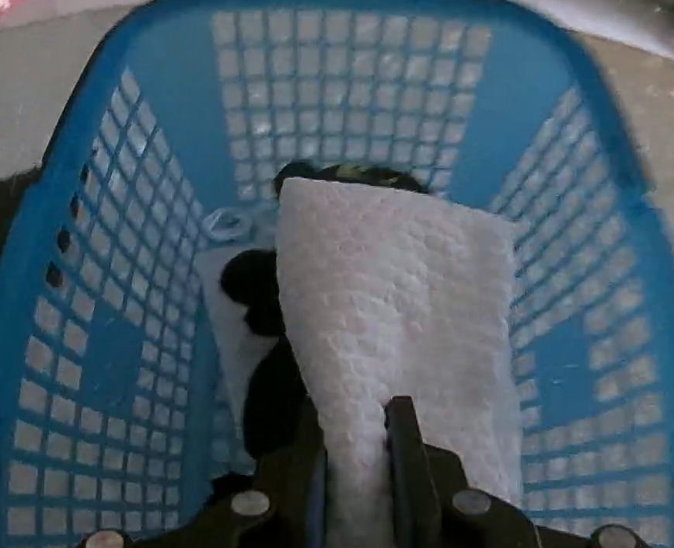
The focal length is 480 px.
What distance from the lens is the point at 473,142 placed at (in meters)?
0.190

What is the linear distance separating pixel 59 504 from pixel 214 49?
163 mm

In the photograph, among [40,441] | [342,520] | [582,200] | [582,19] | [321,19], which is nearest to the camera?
[342,520]

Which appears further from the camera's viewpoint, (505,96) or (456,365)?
(505,96)

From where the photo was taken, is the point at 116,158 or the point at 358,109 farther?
the point at 358,109

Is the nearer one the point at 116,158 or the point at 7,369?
the point at 7,369

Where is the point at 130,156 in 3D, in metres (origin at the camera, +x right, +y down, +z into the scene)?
(-0.073, -0.042, 0.153)

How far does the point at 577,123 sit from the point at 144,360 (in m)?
0.168

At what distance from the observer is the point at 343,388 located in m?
0.081

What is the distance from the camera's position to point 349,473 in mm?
76

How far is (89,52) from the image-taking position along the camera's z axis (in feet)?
0.966

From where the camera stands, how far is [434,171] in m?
0.211

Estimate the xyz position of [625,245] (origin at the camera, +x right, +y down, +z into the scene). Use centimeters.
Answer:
(7.3, -0.8, 10.5)

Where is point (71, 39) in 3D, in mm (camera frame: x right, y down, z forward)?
(-214, -189, 305)

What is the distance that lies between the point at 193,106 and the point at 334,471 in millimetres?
155

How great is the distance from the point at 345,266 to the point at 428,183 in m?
0.138

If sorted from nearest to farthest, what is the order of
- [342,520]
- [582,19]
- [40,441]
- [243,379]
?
[342,520] → [40,441] → [243,379] → [582,19]

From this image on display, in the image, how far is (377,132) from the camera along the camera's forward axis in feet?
0.645

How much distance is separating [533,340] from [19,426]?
0.155 meters

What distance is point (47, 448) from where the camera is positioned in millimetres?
105

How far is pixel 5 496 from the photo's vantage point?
0.081m

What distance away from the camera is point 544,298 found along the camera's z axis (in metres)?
0.143

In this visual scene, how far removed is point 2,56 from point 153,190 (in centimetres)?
30.1
